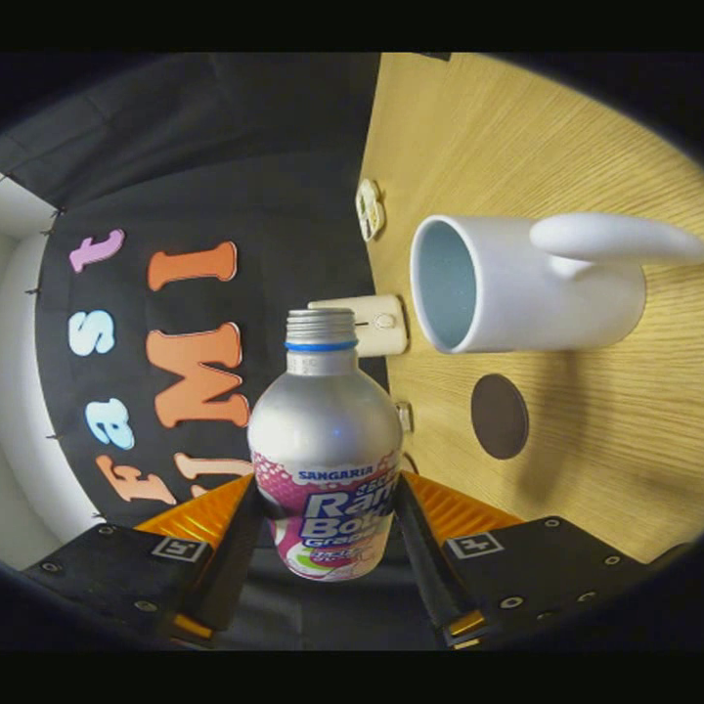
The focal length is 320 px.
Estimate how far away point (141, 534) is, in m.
0.074
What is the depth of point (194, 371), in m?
0.786
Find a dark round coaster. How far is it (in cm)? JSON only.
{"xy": [499, 409], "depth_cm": 19.9}
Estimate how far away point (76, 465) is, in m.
0.890
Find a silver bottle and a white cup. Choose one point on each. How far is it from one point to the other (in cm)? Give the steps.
Silver bottle: at (325, 426), depth ≈ 10.3 cm
White cup: at (486, 309), depth ≈ 8.4 cm
Offset in the image plane ≈ 6.3 cm
Depth offset = 10.3 - 8.4 = 1.9 cm
Straight-line distance = sqrt(offset in the image plane^2 + depth offset^2) = sqrt(6.3^2 + 1.9^2) = 6.6 cm
